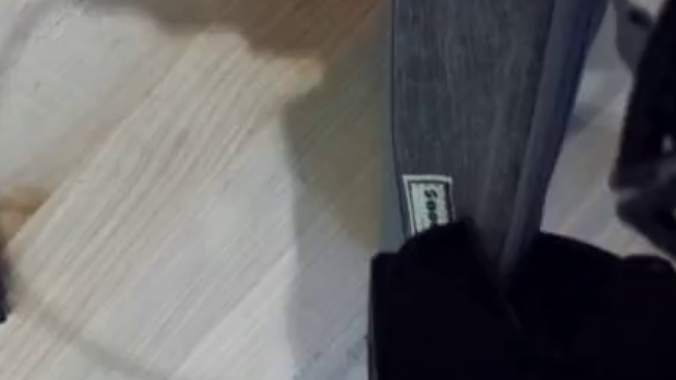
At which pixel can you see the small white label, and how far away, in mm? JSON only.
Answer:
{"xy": [429, 204], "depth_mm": 192}

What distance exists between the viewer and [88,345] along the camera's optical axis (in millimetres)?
248

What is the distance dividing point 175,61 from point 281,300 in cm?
11.7

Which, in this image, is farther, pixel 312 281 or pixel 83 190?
pixel 312 281

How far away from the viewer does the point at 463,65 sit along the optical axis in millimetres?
174

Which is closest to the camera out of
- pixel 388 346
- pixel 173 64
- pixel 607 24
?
pixel 388 346

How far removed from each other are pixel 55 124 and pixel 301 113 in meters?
0.100

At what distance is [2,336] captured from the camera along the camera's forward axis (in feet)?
0.794

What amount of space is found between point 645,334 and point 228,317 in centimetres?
17.8

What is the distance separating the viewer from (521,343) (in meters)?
0.132

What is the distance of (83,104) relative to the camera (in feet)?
0.736

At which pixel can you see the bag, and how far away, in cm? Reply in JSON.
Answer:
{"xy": [481, 61], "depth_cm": 16.8}

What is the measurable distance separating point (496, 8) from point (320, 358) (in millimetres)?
182

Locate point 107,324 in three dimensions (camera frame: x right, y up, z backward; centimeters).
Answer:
(-10.4, -6.0, -24.7)

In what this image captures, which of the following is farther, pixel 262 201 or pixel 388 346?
pixel 262 201

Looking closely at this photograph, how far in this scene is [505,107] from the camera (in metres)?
0.164

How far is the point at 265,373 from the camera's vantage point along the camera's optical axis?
263 millimetres

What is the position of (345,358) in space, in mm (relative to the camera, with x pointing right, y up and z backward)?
(4, -83, -267)

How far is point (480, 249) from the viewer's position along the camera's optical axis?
169 mm
